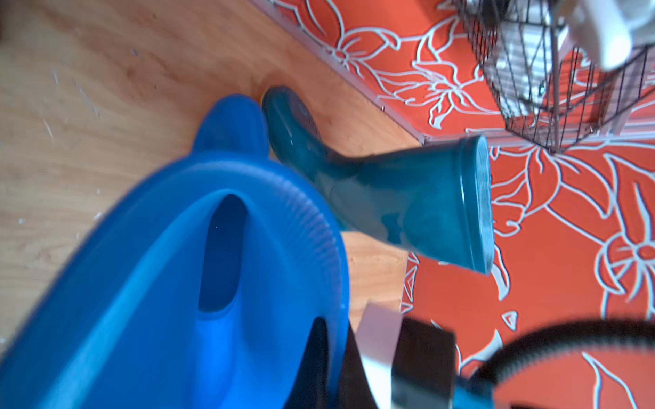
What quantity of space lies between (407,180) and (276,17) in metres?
0.315

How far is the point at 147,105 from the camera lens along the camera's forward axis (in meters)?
0.255

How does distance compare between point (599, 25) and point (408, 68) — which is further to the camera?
point (408, 68)

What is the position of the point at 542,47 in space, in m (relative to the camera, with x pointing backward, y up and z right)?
(-0.153, 0.100, 0.146)

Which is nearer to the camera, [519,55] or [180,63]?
[519,55]

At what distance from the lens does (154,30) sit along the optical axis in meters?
0.254

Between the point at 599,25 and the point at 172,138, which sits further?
the point at 172,138

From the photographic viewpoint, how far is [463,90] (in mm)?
495

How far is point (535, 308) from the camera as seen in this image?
558 mm

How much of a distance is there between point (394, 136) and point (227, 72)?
0.438m

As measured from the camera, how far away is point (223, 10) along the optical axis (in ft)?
0.986

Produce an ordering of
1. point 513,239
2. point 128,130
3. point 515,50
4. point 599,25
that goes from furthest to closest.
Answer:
1. point 513,239
2. point 128,130
3. point 515,50
4. point 599,25

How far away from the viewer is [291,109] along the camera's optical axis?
359mm

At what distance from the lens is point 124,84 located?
241 mm

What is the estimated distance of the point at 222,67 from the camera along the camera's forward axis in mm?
307

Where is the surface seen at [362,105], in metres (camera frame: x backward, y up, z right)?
(-0.513, 0.207, 0.078)

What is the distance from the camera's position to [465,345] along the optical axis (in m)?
0.650

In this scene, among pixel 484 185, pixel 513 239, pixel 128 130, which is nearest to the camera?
pixel 484 185

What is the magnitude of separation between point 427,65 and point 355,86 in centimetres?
14.2

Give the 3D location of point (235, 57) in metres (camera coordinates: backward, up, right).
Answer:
(-0.317, 0.190, -0.126)

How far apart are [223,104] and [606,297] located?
2.614ft

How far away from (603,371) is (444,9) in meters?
0.714

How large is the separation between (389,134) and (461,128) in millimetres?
230
